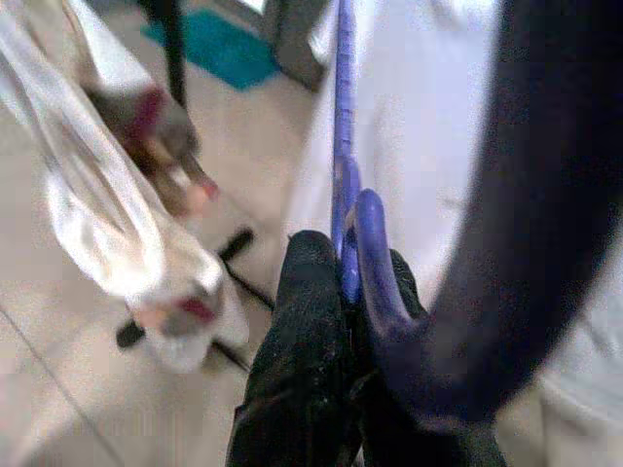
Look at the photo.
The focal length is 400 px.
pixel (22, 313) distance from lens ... 0.812 m
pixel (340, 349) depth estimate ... 0.065 m
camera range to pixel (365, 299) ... 0.069 m
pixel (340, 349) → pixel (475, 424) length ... 0.024 m
